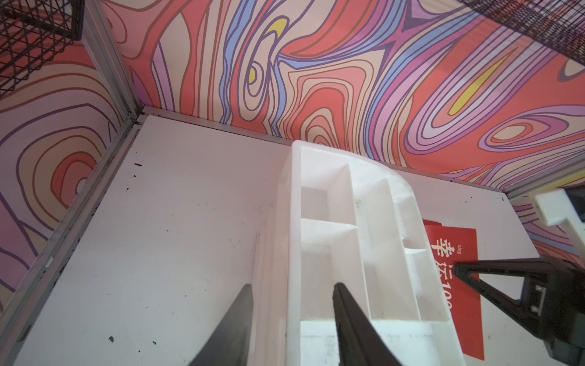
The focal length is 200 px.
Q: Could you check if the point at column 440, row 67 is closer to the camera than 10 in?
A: No
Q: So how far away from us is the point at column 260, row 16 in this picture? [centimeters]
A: Approximately 35.5 cm.
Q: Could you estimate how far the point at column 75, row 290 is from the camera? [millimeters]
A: The camera is 294 mm from the point at column 75, row 290.
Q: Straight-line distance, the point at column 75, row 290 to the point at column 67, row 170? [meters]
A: That's roughly 0.200 m.
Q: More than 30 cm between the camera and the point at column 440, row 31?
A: Yes
